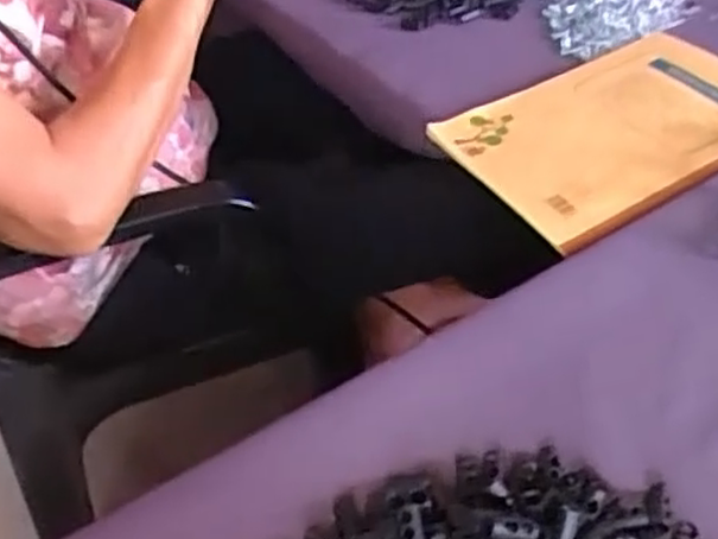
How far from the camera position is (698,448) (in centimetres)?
35.9

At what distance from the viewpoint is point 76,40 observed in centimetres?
65.9

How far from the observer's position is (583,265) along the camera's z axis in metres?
0.438

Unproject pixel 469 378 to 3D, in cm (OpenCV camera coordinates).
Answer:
(5.1, 5.0, 39.1)

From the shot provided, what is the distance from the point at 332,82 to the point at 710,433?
1.577ft

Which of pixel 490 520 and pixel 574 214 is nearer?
pixel 490 520

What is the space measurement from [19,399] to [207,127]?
0.293m

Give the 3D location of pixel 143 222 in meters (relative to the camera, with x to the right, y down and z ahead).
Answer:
(-0.151, -0.034, 0.599)

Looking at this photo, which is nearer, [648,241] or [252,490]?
[252,490]

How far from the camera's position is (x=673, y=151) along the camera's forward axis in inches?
20.31

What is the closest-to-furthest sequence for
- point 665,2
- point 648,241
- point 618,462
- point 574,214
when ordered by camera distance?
point 618,462, point 648,241, point 574,214, point 665,2

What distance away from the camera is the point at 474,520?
0.325 m

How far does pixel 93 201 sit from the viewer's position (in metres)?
0.541

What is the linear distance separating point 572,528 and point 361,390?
11.9cm

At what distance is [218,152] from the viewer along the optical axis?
754 millimetres

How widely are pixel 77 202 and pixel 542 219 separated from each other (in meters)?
0.288

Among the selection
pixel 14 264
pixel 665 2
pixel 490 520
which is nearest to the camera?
pixel 490 520

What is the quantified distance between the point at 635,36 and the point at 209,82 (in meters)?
0.407

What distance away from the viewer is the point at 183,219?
2.052ft

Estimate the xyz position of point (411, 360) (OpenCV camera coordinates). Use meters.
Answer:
(0.025, 0.042, 0.400)

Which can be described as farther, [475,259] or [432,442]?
[475,259]

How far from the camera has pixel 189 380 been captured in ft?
2.543
